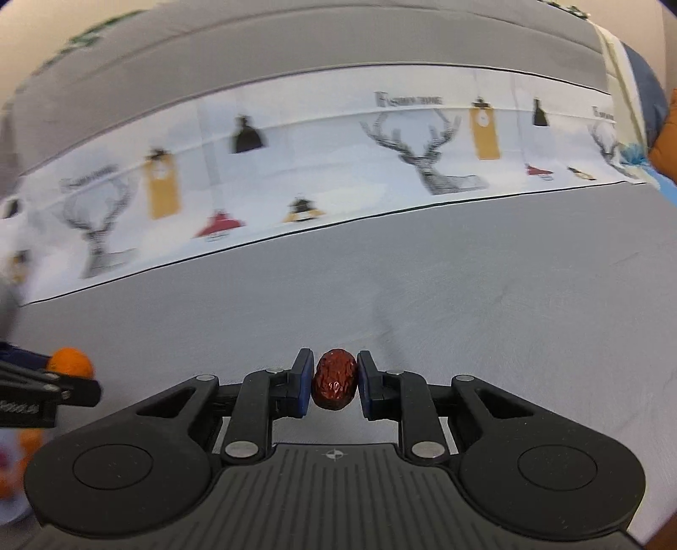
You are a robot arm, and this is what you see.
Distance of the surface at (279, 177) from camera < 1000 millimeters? Yes.
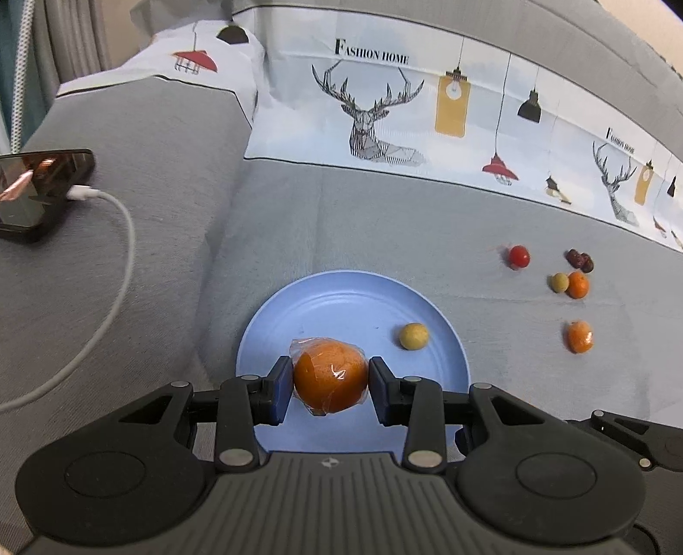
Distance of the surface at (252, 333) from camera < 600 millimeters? Yes.
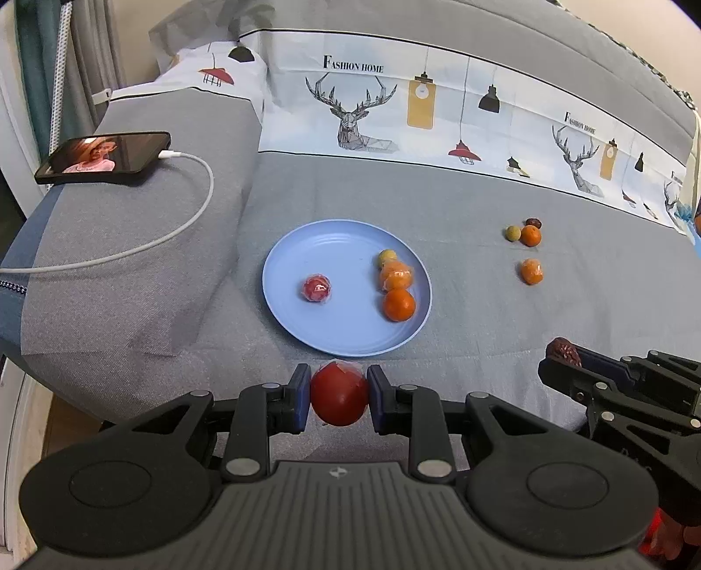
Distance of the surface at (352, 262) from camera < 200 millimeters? No.
